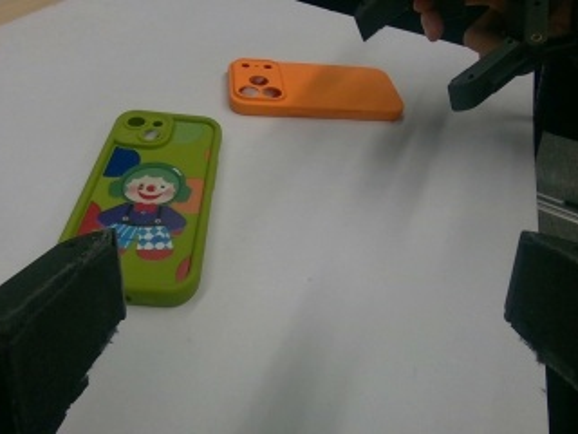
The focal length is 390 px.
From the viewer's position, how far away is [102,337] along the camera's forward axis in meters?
0.078

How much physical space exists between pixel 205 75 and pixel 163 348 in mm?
256

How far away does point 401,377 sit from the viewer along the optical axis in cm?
19.3

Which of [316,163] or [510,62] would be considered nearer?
[510,62]

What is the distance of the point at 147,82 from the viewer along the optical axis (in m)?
0.334

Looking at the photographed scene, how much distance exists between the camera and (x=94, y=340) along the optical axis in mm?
76

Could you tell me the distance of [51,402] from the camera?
0.063 metres

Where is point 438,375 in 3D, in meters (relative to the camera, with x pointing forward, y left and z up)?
(0.196, -0.074, -0.079)

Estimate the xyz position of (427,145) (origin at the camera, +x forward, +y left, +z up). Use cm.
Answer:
(32.8, -11.5, 5.9)

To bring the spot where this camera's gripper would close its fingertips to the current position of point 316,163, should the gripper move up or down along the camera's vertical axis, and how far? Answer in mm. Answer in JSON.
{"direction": "up", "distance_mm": 47}

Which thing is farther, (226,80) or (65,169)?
(226,80)

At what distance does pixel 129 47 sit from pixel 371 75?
0.232m

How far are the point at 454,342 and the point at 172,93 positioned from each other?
0.918 ft

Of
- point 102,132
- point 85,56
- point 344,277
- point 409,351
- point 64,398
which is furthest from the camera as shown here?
point 85,56

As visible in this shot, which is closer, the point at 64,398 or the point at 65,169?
the point at 64,398

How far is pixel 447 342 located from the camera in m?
0.209

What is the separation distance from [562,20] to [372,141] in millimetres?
140

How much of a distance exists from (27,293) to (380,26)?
0.972ft

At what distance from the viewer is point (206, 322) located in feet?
0.646

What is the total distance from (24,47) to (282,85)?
236 mm

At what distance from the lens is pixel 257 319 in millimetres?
203

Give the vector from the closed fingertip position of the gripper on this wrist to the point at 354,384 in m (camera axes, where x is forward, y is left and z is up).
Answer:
(0.073, -0.024, -0.072)

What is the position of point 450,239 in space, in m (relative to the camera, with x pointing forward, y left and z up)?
(0.260, -0.106, -0.015)

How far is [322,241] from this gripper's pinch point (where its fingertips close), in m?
0.131

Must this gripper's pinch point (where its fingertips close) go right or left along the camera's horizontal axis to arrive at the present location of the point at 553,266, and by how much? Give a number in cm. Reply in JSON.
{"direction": "right", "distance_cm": 4.4}

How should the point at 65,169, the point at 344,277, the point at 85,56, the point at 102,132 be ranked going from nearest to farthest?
1. the point at 344,277
2. the point at 65,169
3. the point at 102,132
4. the point at 85,56

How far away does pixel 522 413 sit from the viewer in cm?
19.0
